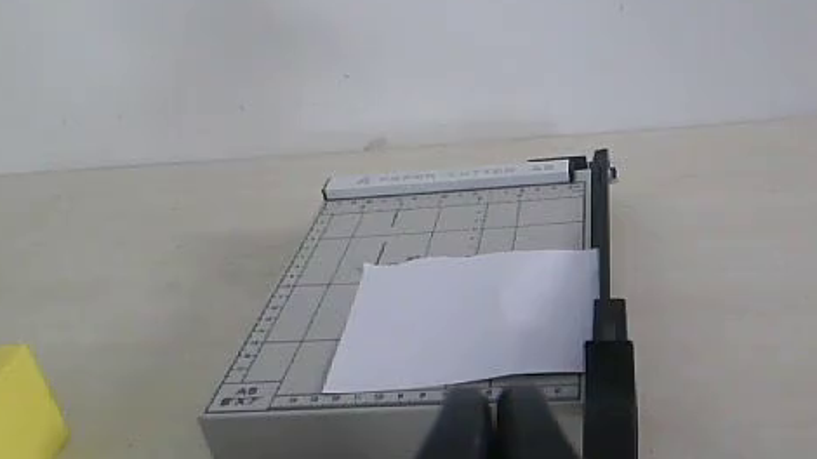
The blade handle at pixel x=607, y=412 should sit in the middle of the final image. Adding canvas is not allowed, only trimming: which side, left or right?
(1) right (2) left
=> 2
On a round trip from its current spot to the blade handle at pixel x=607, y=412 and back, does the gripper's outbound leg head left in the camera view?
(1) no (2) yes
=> 1
